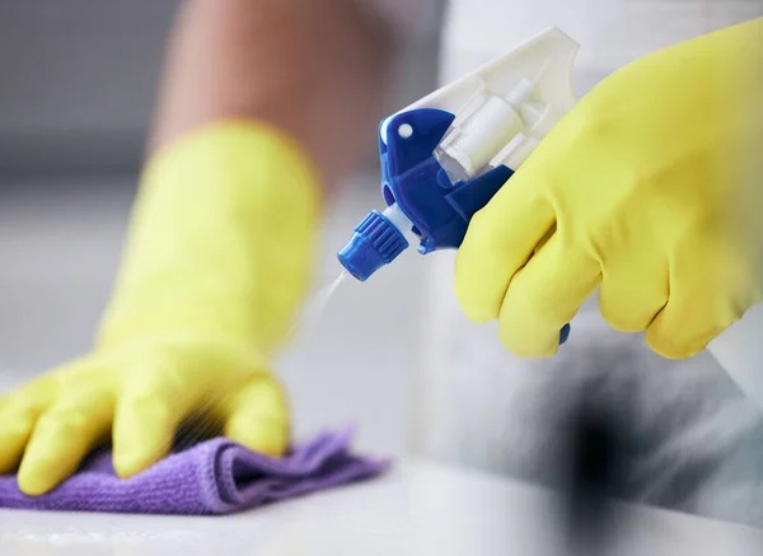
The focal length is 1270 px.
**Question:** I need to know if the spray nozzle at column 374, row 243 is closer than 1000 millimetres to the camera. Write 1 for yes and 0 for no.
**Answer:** 1

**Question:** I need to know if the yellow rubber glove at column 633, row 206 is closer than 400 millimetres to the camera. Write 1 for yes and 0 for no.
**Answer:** 0

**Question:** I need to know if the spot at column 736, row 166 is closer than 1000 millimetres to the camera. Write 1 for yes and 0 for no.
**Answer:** 1

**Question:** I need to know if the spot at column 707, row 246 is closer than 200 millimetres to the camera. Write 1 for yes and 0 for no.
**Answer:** 0

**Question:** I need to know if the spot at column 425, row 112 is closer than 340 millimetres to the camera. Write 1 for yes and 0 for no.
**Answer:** 0

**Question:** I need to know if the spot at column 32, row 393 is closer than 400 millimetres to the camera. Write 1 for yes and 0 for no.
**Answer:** 0

